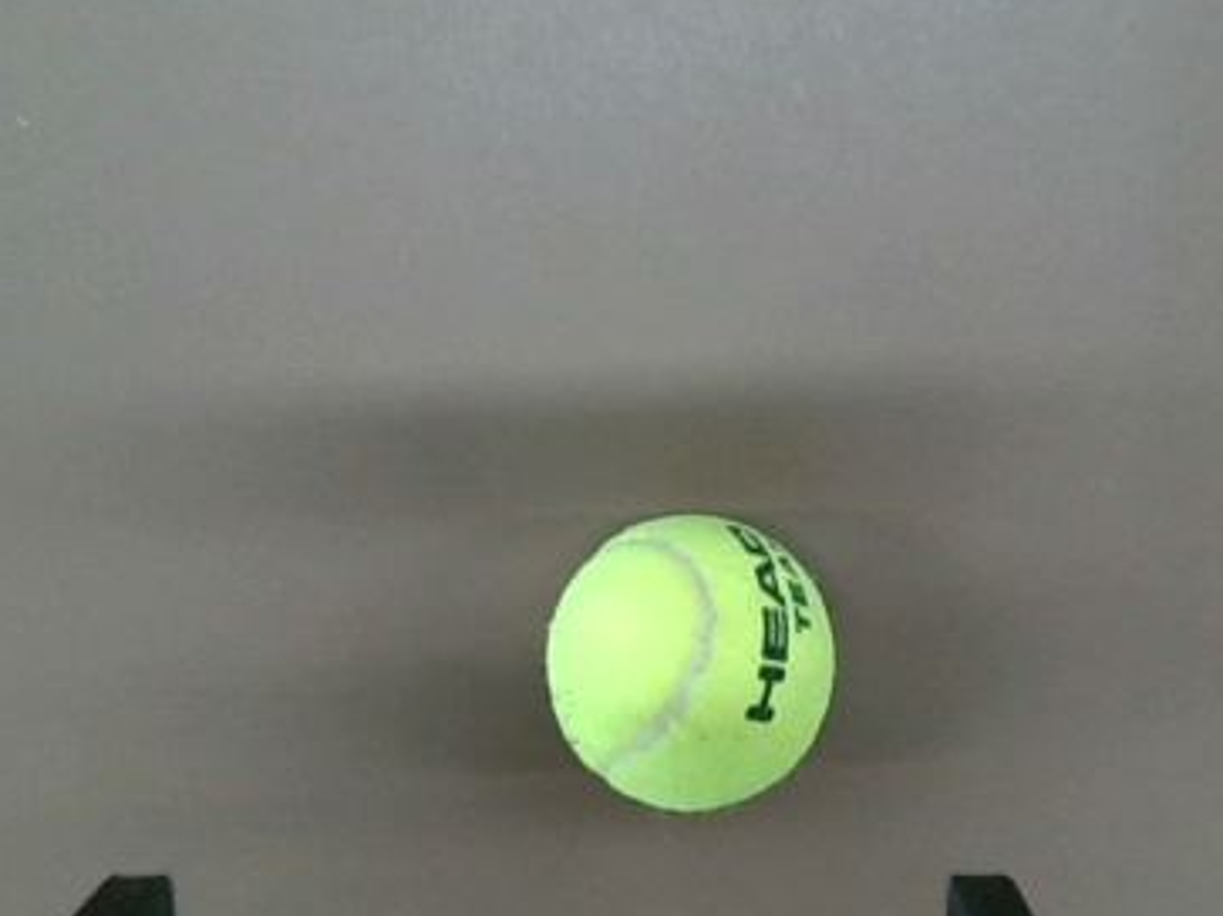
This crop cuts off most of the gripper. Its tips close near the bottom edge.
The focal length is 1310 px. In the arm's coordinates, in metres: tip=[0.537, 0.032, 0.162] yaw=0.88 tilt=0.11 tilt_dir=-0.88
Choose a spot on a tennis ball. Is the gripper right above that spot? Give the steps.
Tennis ball: at (692, 628)
Going straight down, the gripper lands at: (612, 574)
Offset right in the image ≈ 0.017 m
Offset up in the image ≈ -0.008 m
Image right, in the arm's axes = (cos(yaw), sin(yaw)) = (cos(0.88), sin(0.88)) = (0.637, 0.771)
Image up, in the arm's axes = (-sin(yaw), cos(yaw)) = (-0.771, 0.637)
Move = offset right * image right + offset up * image up = 0.017 * (0.637, 0.771) + (-0.008) * (-0.771, 0.637) = (0.017, 0.008) m
Target = tip + move = (0.537, 0.032) + (0.017, 0.008) = (0.554, 0.040) m
Distance to move = sqrt(0.017^2 + 0.008^2) = 0.019 m
Lined up (within 0.02 m)? 0.019 < 0.02, so yes
